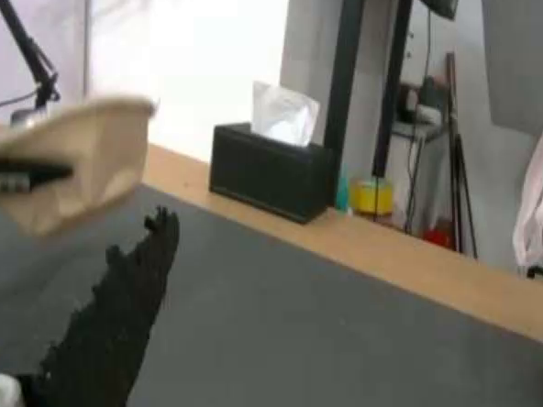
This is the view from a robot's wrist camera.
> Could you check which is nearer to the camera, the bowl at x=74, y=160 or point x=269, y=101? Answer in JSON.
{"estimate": "bowl at x=74, y=160"}
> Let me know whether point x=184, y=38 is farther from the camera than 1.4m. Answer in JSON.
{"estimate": false}
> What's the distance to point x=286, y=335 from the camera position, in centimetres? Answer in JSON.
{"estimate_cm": 48.5}
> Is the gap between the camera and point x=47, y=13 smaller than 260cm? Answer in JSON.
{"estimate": true}
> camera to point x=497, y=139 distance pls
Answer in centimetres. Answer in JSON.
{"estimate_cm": 280.4}
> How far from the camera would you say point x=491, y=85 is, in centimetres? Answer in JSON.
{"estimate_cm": 193.4}
